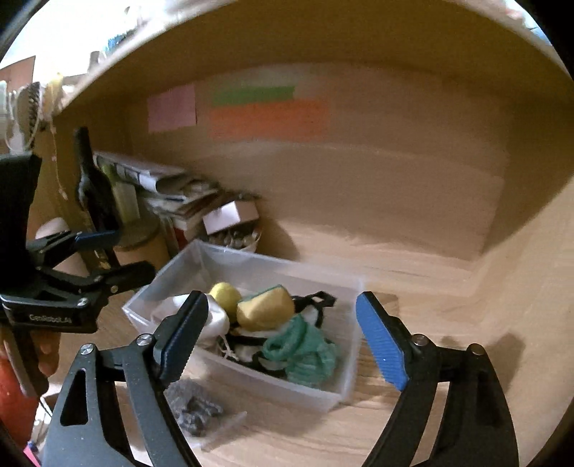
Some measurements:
Question: whats closer to the camera the yellow ball at (x=224, y=293) or the yellow sponge at (x=265, y=309)
Answer: yellow sponge

Question: Estimate the distance from the camera to the point at (x=346, y=75). (Unit: inches) A rough figure will do. Leave out the unit.
Answer: 9

Question: If I'm looking through this camera, how far away is the white cloth at (x=215, y=320), in inches? A rough figure will do. Leave out the unit.
Answer: 8

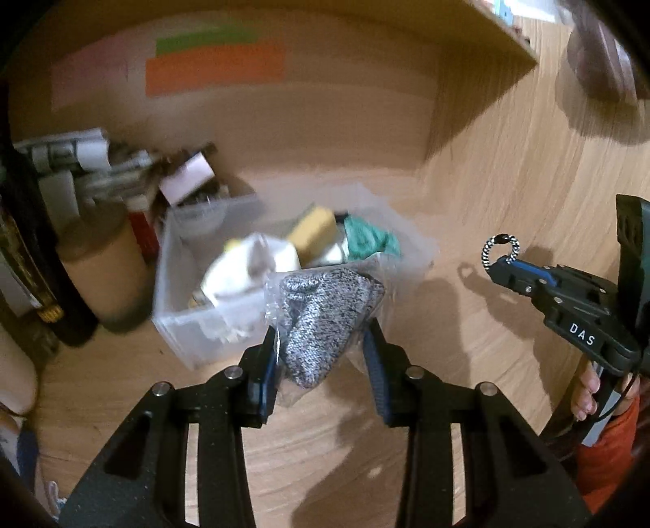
Question: whats closer to the camera the point at (x=430, y=215) or the point at (x=276, y=150)
Answer: point at (x=276, y=150)

Question: Estimate the distance from the camera to the point at (x=384, y=395). (Unit: inches) A rough figure will do. Leave out the unit.
Answer: 3

Question: If I'm looking through this camera, how far away is the point at (x=171, y=340), in inches? A rough figure will do. Leave out the unit.
Answer: 6

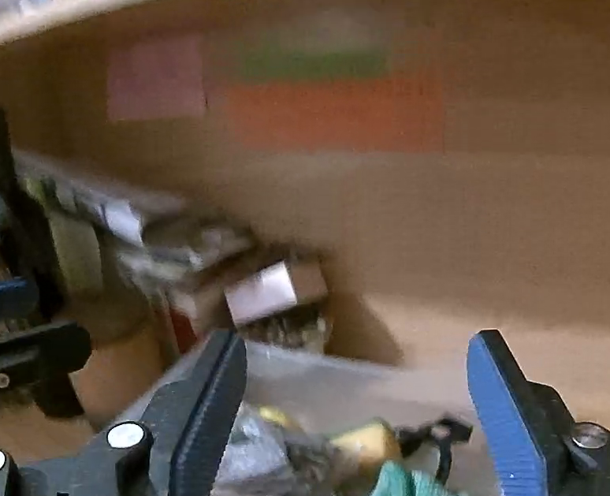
Question: whats closer to the camera the yellow sponge at (x=367, y=441) or the point at (x=266, y=68)
Answer: yellow sponge at (x=367, y=441)

Question: Estimate the distance from the camera to the black strap at (x=442, y=430). (Unit: inches) A rough figure will do. Leave out the unit.
Answer: 12

Question: If I'm looking through this camera, how far away is the point at (x=24, y=285), in inches? A rough figure will do. Leave out the unit.
Answer: 8

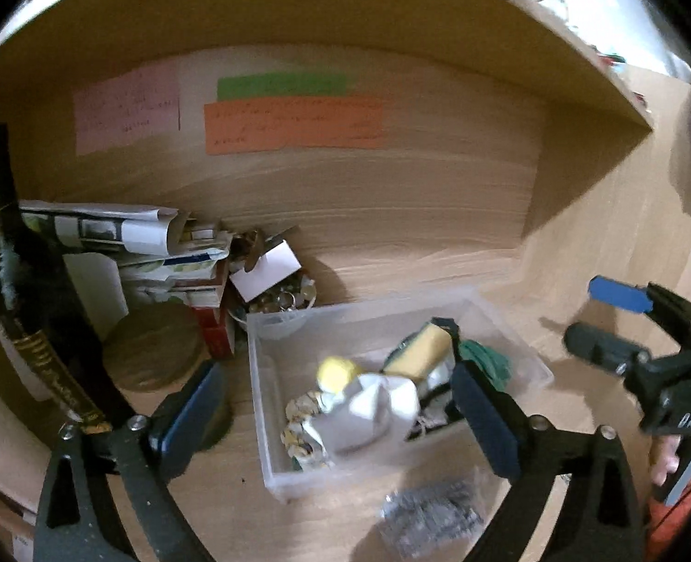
Question: whats closer to the camera the point at (x=163, y=191) or the cardboard roll at (x=154, y=345)
Answer: cardboard roll at (x=154, y=345)

Question: Estimate the distance from the camera to the yellow ball at (x=336, y=373). (Unit: inches) A rough figure will do. Leave out the unit.
Answer: 10

Question: If I'm looking through this camera, how far away is the point at (x=206, y=367), in inches? A rough figure will do. Leave out the unit.
Answer: 4

